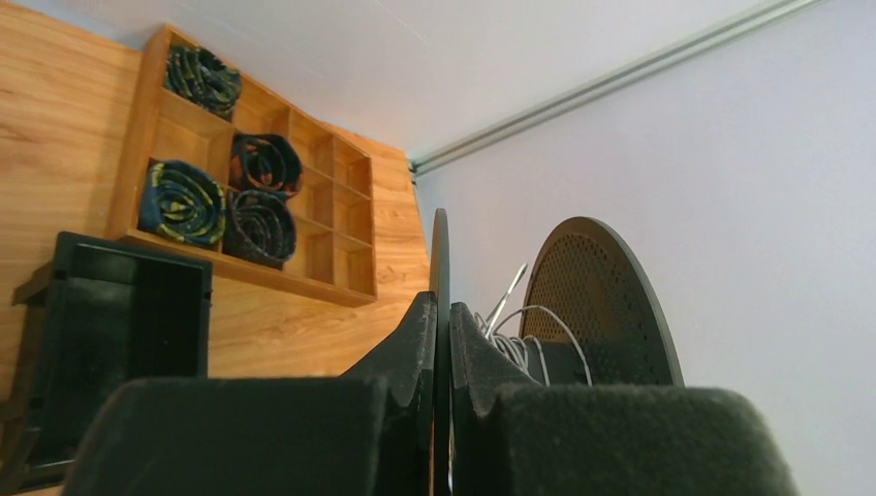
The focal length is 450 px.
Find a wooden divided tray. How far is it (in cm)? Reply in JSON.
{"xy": [175, 131], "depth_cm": 51.3}
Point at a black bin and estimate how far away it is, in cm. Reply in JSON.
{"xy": [117, 297], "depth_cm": 41.6}
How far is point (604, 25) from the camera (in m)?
0.686
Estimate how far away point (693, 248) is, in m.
0.762
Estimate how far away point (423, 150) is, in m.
0.988
